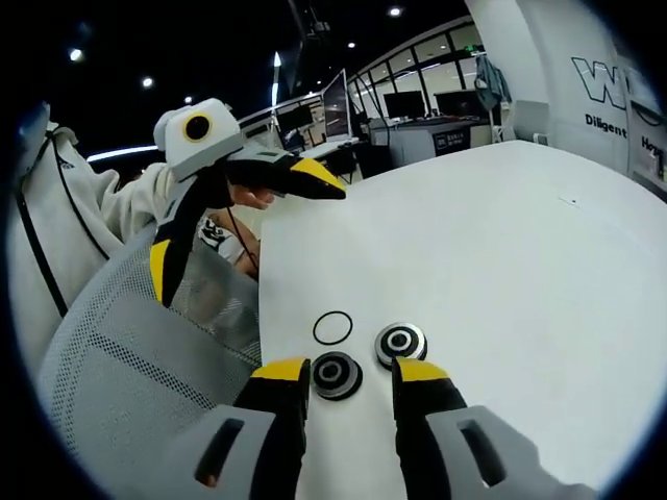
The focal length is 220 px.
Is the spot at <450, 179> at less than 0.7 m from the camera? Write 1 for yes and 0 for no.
1
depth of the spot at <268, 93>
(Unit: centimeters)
352.6 cm
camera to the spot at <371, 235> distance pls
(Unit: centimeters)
35.0 cm
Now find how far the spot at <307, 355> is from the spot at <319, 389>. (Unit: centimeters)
5.3 cm
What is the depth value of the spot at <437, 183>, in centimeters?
45.7 cm
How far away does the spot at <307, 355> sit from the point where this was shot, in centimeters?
20.1 cm
